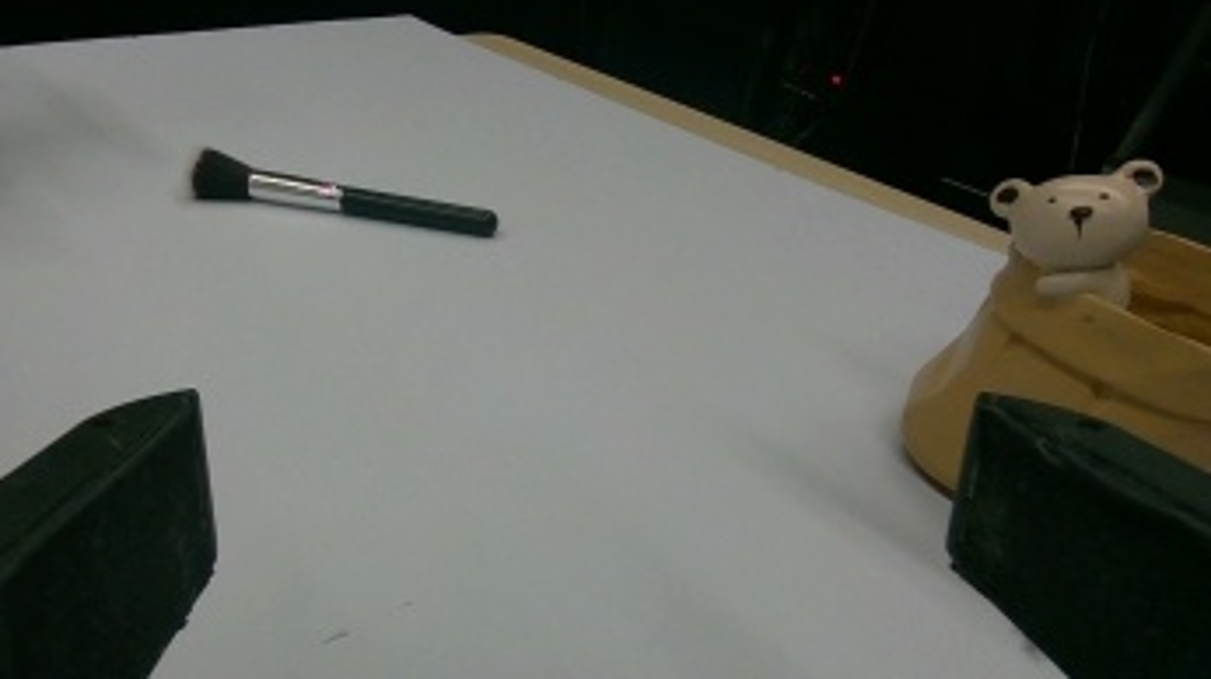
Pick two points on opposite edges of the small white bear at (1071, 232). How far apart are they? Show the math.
Actual size ~ 3.0 cm
Edges: (1063, 294), (1079, 176)
Size in the image = sqrt((1079 - 1063)**2 + (294 - 176)**2) = 119 px
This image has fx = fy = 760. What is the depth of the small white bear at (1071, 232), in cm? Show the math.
Distance = focal length * actual size / size in the image = 760 * 3.0 / 119 = 19.2 cm
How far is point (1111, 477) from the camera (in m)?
0.069
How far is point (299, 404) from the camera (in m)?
0.250
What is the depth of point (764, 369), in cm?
29.1
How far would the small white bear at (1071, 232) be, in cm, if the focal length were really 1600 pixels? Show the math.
Distance = focal length * actual size / size in the image = 1600 * 3.0 / 119 = 40.3 cm
